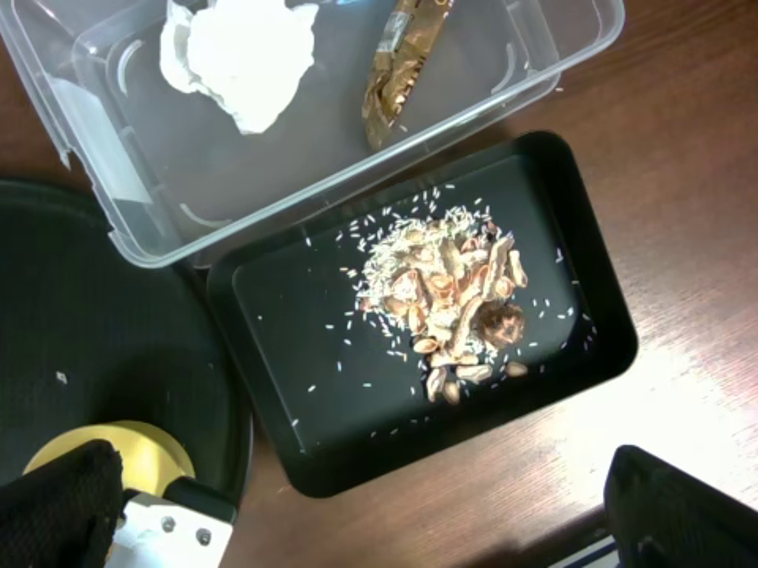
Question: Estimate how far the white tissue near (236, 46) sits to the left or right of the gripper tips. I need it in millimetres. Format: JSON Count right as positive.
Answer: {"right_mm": -78}

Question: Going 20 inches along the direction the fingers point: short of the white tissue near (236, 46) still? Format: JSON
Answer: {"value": false}

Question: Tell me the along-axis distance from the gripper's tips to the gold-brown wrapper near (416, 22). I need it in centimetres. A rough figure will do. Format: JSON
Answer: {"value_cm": 33}

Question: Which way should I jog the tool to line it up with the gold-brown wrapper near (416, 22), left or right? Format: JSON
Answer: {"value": "right"}

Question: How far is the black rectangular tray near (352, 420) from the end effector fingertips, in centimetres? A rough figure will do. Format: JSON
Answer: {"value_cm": 31}

